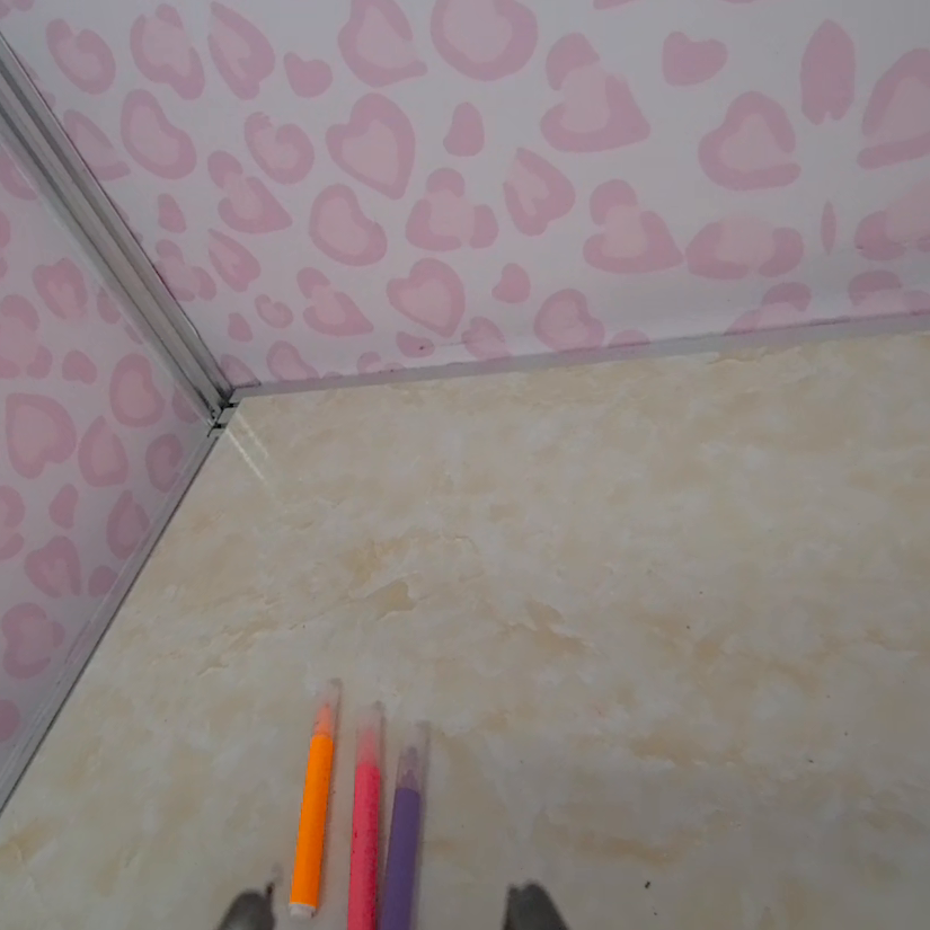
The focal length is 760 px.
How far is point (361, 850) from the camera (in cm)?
42.0
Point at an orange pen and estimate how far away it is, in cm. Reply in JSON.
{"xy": [333, 690], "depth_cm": 51.1}
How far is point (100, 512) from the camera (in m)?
0.751
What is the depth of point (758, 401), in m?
0.518
